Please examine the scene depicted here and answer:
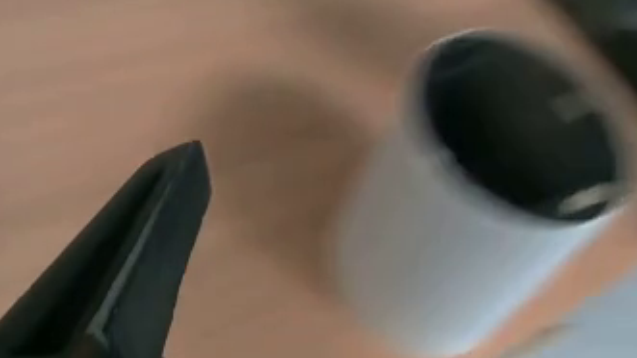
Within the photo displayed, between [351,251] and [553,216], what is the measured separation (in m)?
0.17

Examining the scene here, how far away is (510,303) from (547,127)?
11.4cm

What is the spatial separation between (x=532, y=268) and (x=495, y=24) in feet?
1.48

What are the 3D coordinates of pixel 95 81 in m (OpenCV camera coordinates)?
(-0.183, -0.081, 0.550)

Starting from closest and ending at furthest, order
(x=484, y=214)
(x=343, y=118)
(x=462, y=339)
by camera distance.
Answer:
(x=484, y=214) → (x=462, y=339) → (x=343, y=118)

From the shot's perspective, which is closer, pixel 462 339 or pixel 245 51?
pixel 462 339

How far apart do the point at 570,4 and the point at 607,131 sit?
1.585 ft

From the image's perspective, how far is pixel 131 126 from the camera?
1.747 feet

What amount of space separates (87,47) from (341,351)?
13.32 inches

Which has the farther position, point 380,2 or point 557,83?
point 380,2

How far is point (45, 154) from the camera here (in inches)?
19.78

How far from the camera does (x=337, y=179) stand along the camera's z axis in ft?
1.79

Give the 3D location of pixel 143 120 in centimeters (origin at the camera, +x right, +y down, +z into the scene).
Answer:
(-14.1, -4.8, 53.9)

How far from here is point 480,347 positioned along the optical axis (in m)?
0.48

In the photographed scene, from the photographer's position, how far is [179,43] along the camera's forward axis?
594 mm

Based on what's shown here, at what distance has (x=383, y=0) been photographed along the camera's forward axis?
0.69 meters

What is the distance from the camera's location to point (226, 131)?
1.798 feet

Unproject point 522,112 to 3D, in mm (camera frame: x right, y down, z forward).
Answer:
(123, -40, 366)

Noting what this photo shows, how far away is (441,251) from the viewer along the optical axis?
0.36m

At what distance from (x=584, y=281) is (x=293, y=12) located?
1.270 ft

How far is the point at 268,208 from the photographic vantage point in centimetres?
51.5

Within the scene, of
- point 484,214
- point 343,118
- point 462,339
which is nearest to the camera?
point 484,214

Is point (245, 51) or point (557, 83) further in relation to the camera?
point (245, 51)
